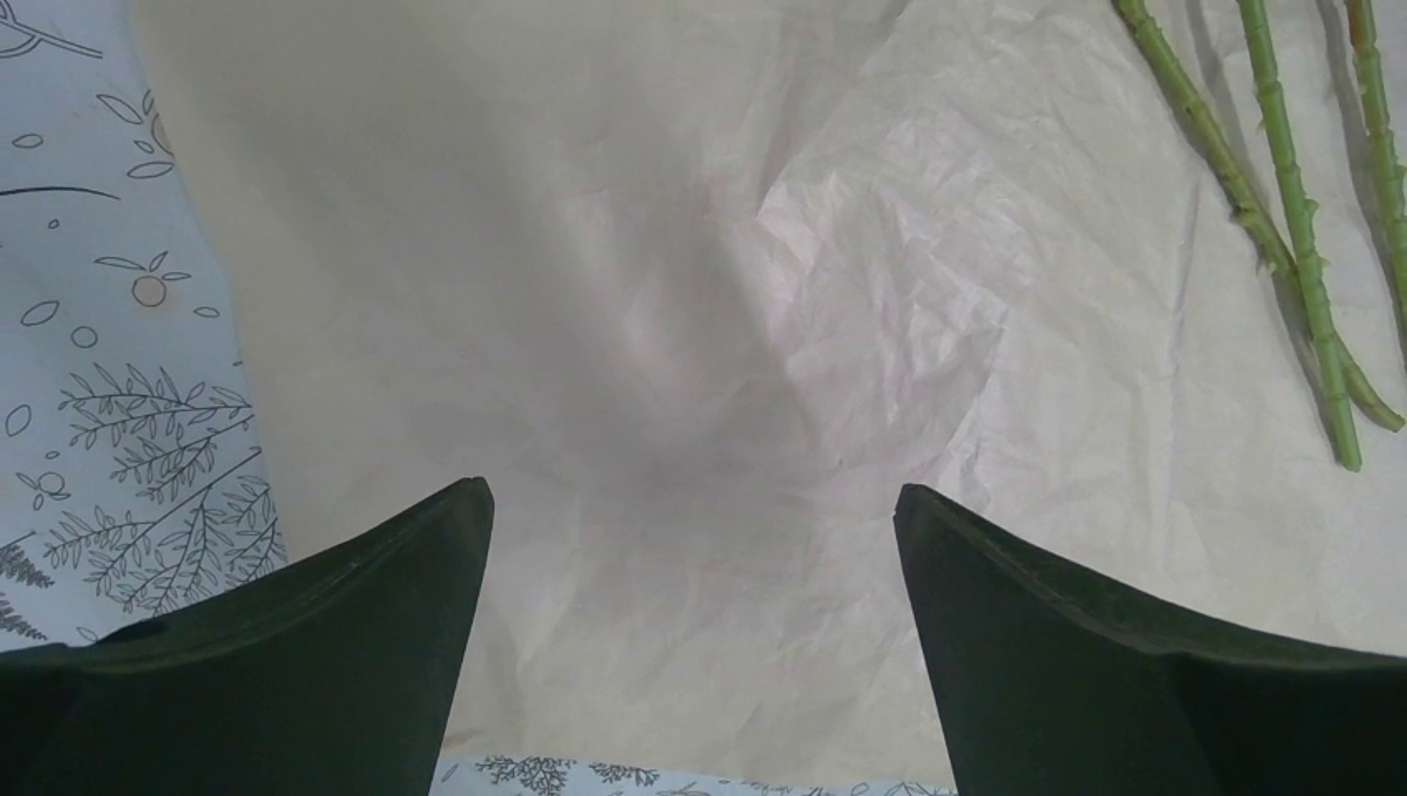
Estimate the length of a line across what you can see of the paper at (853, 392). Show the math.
Real size ≈ 30.6 cm
Edge pixels: (254, 392), (1309, 392)
Size in pixels = 1309 - 254 = 1055 px
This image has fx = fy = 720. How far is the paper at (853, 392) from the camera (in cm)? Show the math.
Distance from the camera = focal length * real size / size in pixels = 720 * 30.6 / 1055 = 20.9 cm
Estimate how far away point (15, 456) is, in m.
0.193
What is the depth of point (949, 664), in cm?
11.8
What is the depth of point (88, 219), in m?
0.178
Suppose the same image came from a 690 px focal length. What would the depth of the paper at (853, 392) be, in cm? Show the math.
Distance from the camera = focal length * real size / size in pixels = 690 * 30.6 / 1055 = 20.0 cm
